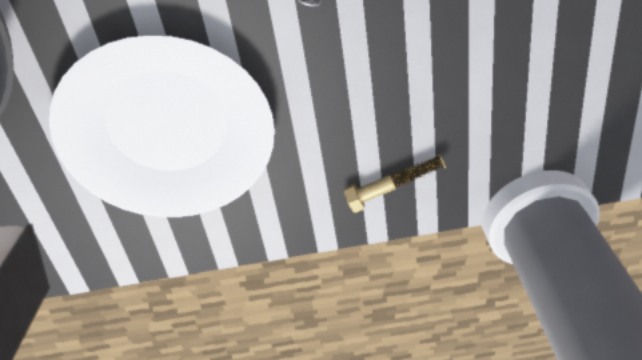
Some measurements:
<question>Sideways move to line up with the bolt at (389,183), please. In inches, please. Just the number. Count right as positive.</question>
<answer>2.2</answer>
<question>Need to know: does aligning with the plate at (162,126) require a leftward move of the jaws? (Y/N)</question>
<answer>Y</answer>
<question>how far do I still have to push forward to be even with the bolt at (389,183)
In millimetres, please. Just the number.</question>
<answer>313</answer>
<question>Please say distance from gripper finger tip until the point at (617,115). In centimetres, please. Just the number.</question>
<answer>42.8</answer>
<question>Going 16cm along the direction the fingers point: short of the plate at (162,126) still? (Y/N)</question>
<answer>Y</answer>
